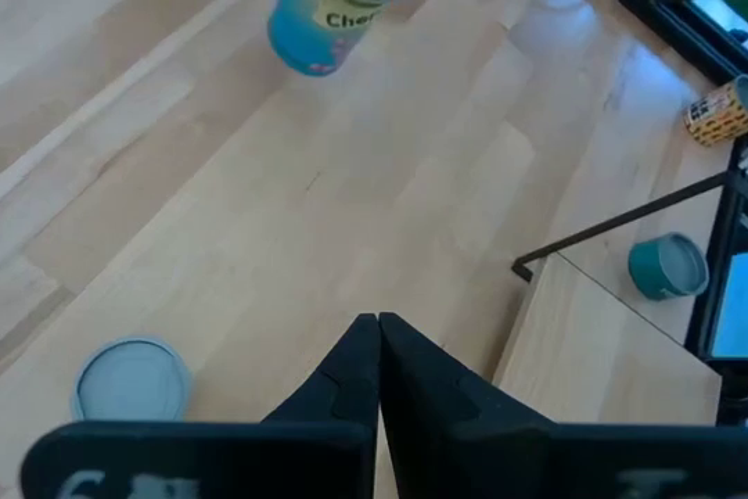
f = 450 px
will need to grip the teal can near (666, 261), how wide is it
Report lengths in inches. Round it.

approx. 3 inches

Please tell me whether the blue can near (316, 27) or the teal can near (666, 261) is farther from the camera.

the teal can

